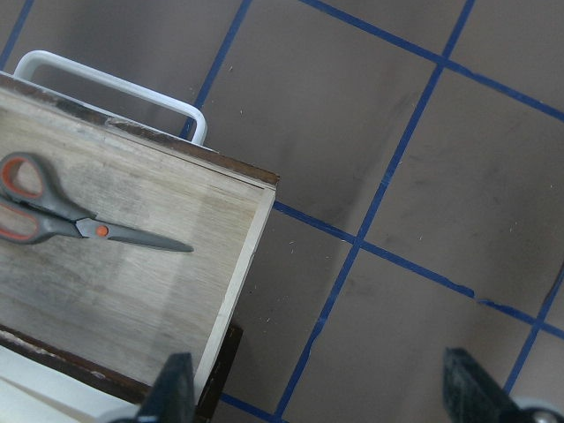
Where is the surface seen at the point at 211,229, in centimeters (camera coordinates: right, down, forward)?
(-6.5, 1.6, 37.7)

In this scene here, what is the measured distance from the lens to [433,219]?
1.618 ft

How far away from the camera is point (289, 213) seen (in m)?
0.497

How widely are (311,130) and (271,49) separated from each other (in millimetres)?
107

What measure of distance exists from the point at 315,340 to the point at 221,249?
19.9cm

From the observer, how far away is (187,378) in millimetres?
138

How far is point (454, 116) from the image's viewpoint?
490 mm

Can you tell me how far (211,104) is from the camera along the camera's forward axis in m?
0.495

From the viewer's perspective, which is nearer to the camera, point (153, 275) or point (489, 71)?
point (153, 275)

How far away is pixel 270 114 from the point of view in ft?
1.620

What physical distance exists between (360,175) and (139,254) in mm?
268

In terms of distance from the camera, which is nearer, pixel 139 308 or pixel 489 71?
pixel 139 308

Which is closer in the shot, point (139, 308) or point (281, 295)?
point (139, 308)

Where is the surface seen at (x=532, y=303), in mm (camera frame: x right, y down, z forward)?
(304, 111, 493)

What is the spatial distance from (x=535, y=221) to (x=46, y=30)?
2.084 ft

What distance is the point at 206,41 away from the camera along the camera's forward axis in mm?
493

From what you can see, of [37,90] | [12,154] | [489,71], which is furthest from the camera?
[489,71]

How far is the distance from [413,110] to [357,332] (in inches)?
10.86

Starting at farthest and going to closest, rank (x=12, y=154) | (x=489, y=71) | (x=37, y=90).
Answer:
(x=489, y=71)
(x=12, y=154)
(x=37, y=90)

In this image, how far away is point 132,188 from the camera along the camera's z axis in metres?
0.379

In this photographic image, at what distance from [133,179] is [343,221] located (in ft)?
0.803

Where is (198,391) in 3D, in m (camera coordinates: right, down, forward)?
(-0.065, 0.140, 0.319)

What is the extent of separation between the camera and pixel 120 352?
1.208 feet
